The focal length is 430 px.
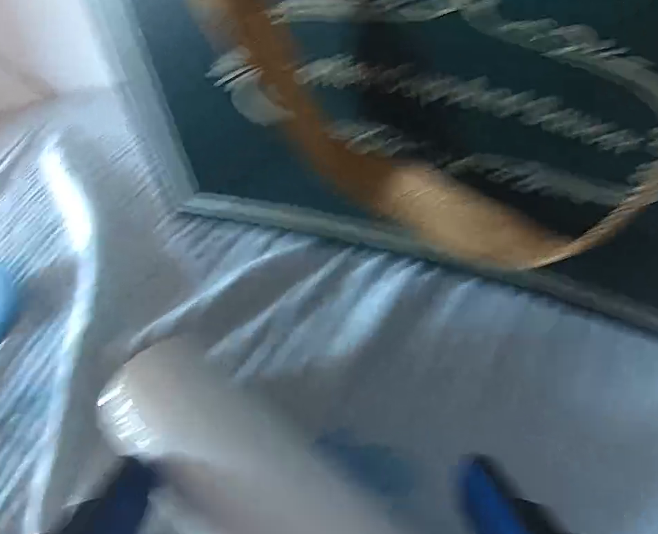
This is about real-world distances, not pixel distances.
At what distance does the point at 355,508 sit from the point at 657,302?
164 mm

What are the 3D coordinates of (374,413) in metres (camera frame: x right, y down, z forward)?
(0.018, 0.055, 0.154)

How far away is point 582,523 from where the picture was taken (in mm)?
118

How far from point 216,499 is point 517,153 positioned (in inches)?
5.79

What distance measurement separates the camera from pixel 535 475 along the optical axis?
0.133 metres

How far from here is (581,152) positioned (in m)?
0.126

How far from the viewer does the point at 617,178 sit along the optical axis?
0.125 metres

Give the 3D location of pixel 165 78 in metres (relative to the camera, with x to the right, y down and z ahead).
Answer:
(-0.069, -0.086, 0.165)

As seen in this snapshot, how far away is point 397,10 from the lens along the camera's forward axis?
0.376 feet

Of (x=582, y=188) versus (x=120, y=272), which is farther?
(x=120, y=272)

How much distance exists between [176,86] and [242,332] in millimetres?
115

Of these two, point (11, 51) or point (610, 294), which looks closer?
point (610, 294)

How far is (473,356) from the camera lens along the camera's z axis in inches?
6.53

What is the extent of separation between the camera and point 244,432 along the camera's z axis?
0.361 feet

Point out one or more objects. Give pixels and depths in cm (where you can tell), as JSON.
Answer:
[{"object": "band", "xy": [245, 43]}, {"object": "roll", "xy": [260, 490], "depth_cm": 9.9}]

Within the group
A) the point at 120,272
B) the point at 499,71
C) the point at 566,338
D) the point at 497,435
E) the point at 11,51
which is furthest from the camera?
the point at 11,51

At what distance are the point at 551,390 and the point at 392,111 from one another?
0.412ft

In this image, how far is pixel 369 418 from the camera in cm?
15.3
